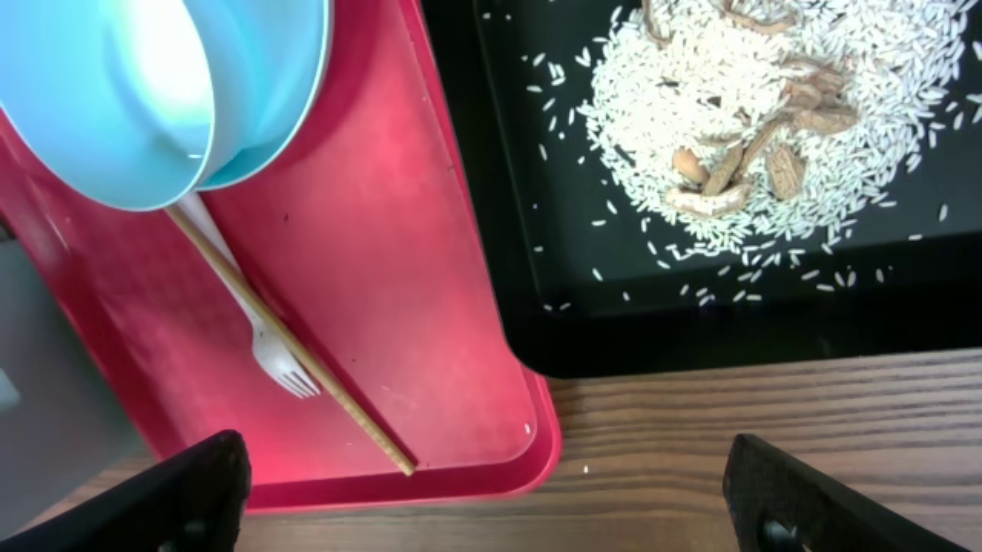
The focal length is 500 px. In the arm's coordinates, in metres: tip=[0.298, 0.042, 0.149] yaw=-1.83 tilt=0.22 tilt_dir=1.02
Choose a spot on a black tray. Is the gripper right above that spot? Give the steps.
Black tray: at (611, 336)
Going straight down, the gripper lands at: (557, 232)
Offset right in the image ≈ 0.029 m
Offset up in the image ≈ -0.047 m
Image right, in the arm's axes = (cos(yaw), sin(yaw)) = (cos(-1.83), sin(-1.83)) = (-0.256, -0.967)
Image up, in the arm's axes = (-sin(yaw), cos(yaw)) = (0.967, -0.256)
Move = offset right × image right + offset up × image up = 0.029 × (-0.256, -0.967) + (-0.047) × (0.967, -0.256) = (-0.053, -0.016) m
Target = tip + move = (0.298, 0.042) + (-0.053, -0.016) = (0.245, 0.026) m
Length of the move = √((-0.053)² + (-0.016)²) = 0.055 m
Lined up (within 0.02 m)? 0.055 ≥ 0.02, so no
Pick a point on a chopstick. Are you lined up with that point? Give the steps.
Chopstick: at (226, 270)
Going straight down, the gripper lands at: (557, 232)
Offset right in the image ≈ -0.186 m
Offset up in the image ≈ -0.033 m
Image right, in the arm's axes = (cos(yaw), sin(yaw)) = (cos(-1.83), sin(-1.83)) = (-0.256, -0.967)
Image up, in the arm's axes = (-sin(yaw), cos(yaw)) = (0.967, -0.256)
Move = offset right × image right + offset up × image up = -0.186 × (-0.256, -0.967) + (-0.033) × (0.967, -0.256) = (0.016, 0.188) m
Target = tip + move = (0.298, 0.042) + (0.016, 0.188) = (0.314, 0.230) m
Length of the move = √(0.016² + 0.188²) = 0.189 m
Lined up (within 0.02 m)? 0.189 ≥ 0.02, so no
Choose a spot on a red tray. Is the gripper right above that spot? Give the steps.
Red tray: at (349, 224)
Going straight down, the gripper lands at: (557, 232)
Offset right in the image ≈ -0.110 m
Offset up in the image ≈ -0.003 m
Image right, in the arm's axes = (cos(yaw), sin(yaw)) = (cos(-1.83), sin(-1.83)) = (-0.256, -0.967)
Image up, in the arm's axes = (-sin(yaw), cos(yaw)) = (0.967, -0.256)
Move = offset right × image right + offset up × image up = -0.110 × (-0.256, -0.967) + (-0.003) × (0.967, -0.256) = (0.025, 0.107) m
Target = tip + move = (0.298, 0.042) + (0.025, 0.107) = (0.323, 0.149) m
Length of the move = √(0.025² + 0.107²) = 0.110 m
Lined up (within 0.02 m)? 0.110 ≥ 0.02, so no
